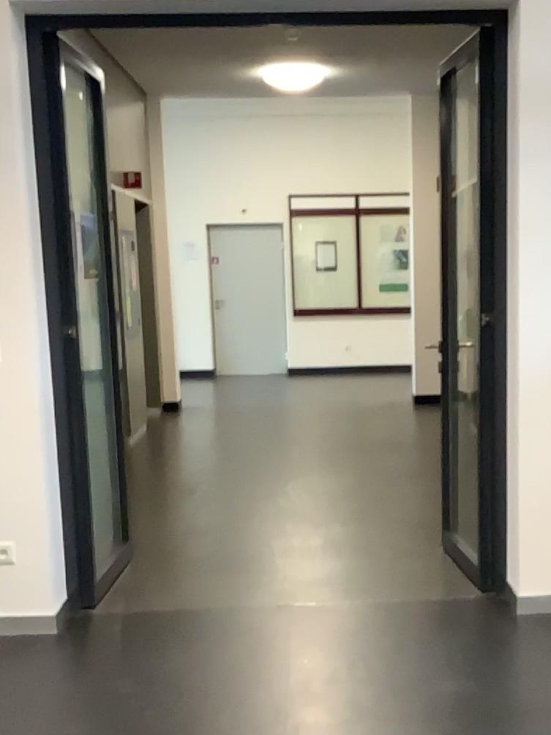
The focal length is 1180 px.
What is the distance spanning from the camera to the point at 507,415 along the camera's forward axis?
4.62 meters

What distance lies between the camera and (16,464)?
4714 mm

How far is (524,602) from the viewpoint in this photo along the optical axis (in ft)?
15.7

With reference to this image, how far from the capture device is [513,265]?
4.67 meters

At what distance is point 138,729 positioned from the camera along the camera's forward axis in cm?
373

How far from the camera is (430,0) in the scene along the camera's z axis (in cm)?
463

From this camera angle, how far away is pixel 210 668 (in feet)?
13.9

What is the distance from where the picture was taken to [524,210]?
466 centimetres
